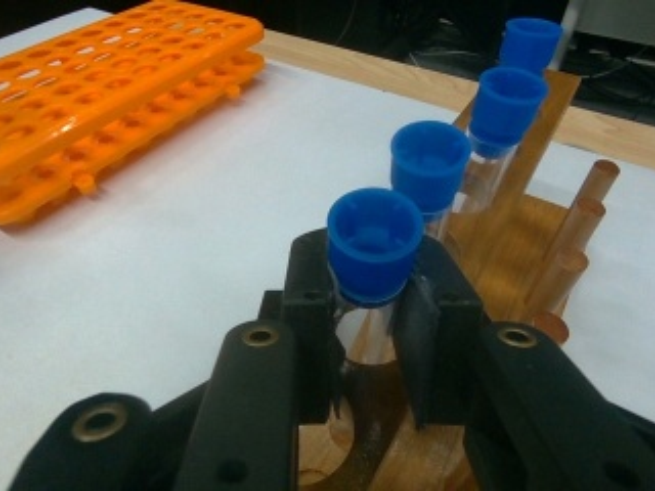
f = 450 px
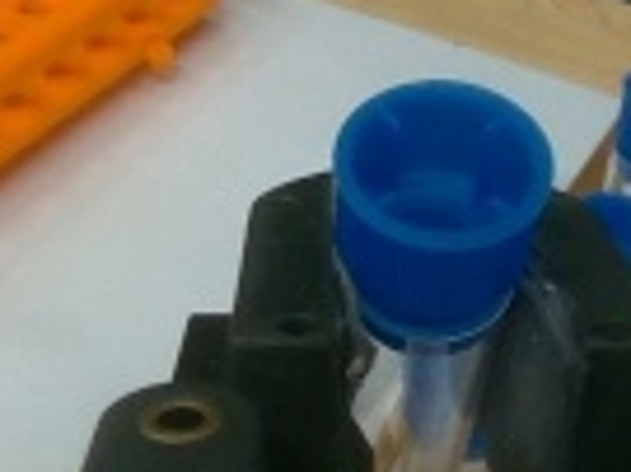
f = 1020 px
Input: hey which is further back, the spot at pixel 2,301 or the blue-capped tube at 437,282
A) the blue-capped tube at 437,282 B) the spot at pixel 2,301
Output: B
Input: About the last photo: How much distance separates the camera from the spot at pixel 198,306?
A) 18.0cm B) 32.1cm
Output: B
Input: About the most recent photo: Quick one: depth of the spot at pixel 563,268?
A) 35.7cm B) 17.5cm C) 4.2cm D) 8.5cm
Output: D
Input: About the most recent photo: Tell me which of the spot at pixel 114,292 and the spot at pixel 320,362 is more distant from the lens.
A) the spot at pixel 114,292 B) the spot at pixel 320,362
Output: A
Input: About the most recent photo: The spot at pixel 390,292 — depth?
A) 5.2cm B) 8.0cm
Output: B
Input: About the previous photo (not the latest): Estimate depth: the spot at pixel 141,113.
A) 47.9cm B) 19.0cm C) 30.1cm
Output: C
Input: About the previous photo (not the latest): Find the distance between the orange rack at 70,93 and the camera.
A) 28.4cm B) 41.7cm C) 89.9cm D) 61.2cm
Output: A
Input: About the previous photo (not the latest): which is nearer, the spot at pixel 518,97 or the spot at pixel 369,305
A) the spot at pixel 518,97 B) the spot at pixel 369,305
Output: B
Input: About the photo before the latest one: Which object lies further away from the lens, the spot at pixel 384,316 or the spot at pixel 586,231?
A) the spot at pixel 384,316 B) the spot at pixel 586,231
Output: B
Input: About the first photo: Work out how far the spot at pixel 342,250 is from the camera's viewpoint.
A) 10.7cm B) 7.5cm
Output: B
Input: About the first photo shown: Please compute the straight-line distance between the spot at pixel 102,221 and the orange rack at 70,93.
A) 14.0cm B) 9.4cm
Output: B
